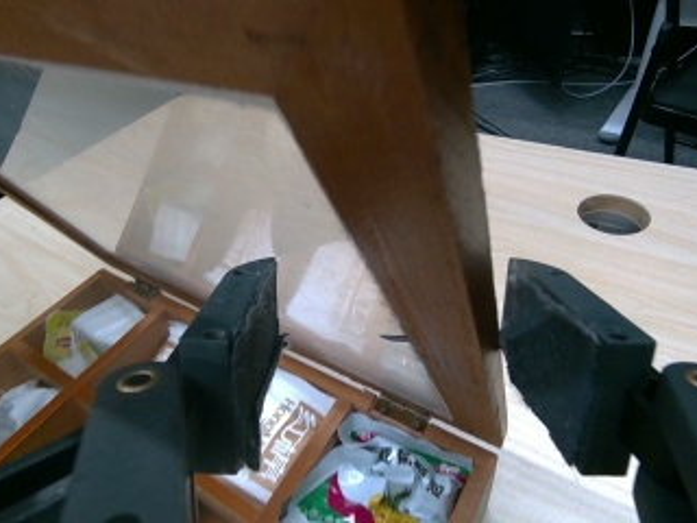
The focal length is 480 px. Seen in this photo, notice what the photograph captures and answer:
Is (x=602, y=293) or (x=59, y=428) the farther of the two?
(x=602, y=293)

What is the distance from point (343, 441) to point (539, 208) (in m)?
0.259

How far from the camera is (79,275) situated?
1.254 ft

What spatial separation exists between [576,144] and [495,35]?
0.698 metres

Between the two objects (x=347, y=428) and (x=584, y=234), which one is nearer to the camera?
(x=347, y=428)

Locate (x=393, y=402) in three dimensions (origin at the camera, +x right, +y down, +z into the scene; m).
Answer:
(0.019, 0.061, 0.207)

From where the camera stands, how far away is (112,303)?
0.284 metres

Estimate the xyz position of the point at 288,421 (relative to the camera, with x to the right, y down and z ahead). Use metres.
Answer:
(-0.028, 0.074, 0.220)

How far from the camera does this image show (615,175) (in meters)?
0.391

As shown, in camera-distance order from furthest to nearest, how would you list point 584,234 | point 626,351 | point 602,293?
point 584,234 > point 602,293 > point 626,351

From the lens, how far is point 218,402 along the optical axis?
0.230ft

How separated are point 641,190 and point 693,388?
0.371 m

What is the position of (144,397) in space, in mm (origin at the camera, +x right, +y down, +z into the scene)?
(-26, 18, 61)

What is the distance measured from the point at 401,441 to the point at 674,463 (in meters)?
0.149

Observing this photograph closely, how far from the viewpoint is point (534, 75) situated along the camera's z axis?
76.10 inches

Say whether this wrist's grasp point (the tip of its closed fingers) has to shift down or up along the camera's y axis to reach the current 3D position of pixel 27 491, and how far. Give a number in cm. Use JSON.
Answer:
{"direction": "down", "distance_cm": 2.3}

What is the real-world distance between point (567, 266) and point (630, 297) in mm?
43

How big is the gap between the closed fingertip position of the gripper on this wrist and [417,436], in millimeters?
107

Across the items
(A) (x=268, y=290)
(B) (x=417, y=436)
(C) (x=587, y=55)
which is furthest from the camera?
(C) (x=587, y=55)

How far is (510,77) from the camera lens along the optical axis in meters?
1.956

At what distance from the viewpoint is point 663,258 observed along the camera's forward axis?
0.319 m

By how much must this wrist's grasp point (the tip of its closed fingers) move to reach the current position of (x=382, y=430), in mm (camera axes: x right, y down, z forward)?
(5, 66, 91)

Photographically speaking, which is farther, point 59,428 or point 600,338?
point 59,428

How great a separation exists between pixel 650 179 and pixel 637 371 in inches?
15.12

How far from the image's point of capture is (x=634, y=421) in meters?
0.068

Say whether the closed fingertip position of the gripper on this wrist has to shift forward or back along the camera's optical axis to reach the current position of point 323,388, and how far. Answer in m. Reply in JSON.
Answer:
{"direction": "forward", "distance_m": 0.104}

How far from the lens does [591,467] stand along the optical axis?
0.073 meters
